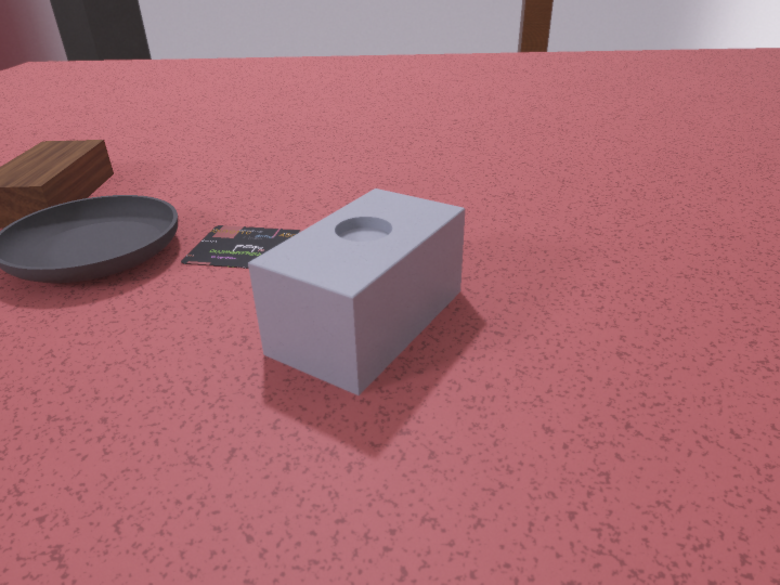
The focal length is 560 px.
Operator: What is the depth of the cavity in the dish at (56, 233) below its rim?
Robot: 0.6 inches
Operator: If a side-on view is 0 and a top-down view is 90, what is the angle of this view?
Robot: 32 degrees
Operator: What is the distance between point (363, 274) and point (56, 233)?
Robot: 10.1 inches
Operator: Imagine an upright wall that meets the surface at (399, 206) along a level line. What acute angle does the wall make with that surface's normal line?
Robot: 0 degrees
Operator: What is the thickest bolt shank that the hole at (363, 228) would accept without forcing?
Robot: 1.1 inches
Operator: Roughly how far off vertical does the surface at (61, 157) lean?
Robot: 90 degrees
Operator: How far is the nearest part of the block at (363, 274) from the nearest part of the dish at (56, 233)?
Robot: 4.3 inches
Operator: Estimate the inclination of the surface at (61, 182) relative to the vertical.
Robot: 0 degrees
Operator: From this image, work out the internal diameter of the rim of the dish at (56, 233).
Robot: 3.9 inches
